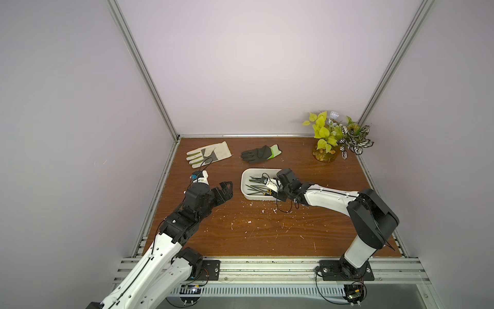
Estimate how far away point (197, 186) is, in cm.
56.8
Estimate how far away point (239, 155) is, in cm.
112.7
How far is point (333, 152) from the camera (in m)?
1.024
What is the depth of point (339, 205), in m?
0.536
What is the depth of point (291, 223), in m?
0.879
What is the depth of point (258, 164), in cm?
110.4
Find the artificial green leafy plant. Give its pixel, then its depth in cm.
(327, 136), 94.5 cm
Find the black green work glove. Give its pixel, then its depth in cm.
(261, 154), 112.7 cm
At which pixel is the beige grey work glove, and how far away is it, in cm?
(197, 157), 112.5 cm
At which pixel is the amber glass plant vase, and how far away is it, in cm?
(320, 154), 109.7 cm
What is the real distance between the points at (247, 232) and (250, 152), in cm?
46.0
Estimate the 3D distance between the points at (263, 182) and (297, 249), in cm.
32.2
